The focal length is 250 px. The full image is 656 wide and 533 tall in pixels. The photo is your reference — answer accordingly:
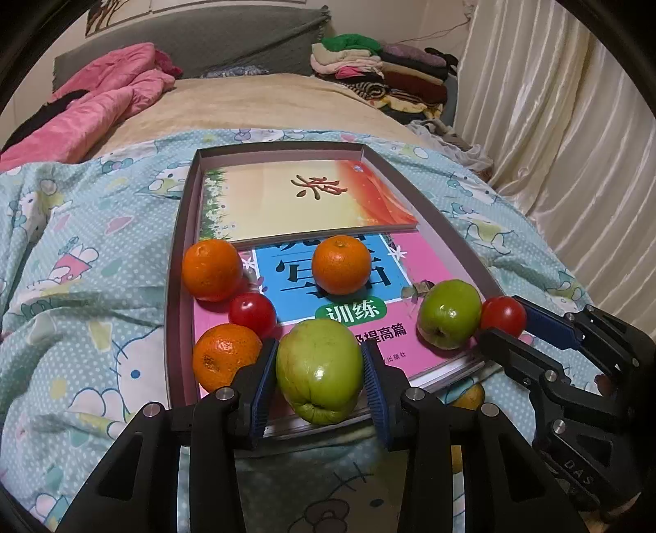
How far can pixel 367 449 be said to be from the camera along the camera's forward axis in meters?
0.115

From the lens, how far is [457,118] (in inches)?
50.36

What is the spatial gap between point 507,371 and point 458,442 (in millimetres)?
64

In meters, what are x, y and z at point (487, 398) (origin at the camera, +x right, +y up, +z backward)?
(0.121, -0.086, -0.142)

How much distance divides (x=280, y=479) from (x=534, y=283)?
1.109ft

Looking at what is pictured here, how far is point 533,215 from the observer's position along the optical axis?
39.88 inches

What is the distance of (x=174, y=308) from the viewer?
12.7cm

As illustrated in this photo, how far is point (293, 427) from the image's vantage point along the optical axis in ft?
0.318

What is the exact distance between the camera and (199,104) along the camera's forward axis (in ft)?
1.726

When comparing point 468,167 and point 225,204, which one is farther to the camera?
point 468,167

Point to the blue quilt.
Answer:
[82, 328]

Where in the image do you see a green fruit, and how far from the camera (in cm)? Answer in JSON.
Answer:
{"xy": [319, 369], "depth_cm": 9.2}

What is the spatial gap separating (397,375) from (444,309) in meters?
0.071

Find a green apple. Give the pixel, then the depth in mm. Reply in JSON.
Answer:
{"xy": [448, 313], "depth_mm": 138}

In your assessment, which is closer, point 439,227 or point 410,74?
point 439,227

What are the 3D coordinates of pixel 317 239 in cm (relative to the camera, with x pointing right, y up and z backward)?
(-0.5, 3.4, -20.8)

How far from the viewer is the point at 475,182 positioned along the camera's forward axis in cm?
35.2

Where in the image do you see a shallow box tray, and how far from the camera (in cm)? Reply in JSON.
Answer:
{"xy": [174, 263], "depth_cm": 14.1}

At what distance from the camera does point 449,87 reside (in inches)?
46.87

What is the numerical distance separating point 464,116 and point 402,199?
168.0 centimetres

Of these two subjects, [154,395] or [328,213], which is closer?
[154,395]

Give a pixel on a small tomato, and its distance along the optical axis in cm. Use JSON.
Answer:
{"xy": [252, 313], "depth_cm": 13.1}
